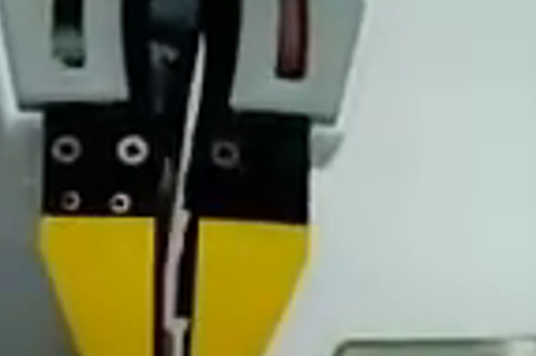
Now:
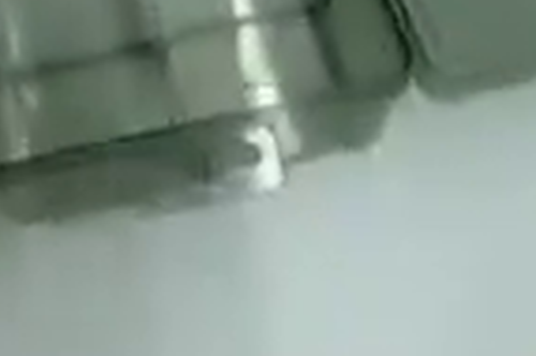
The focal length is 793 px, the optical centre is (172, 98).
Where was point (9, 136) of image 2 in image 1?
out of view
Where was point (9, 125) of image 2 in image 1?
out of view
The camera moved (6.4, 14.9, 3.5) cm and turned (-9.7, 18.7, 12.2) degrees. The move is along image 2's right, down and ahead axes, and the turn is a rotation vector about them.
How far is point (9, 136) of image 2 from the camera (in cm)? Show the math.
Same point in image 1: out of view, so can't triangulate
Depth ~ 23.3 cm
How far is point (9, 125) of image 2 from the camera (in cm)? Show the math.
Same point in image 1: out of view, so can't triangulate
Depth ~ 23.5 cm
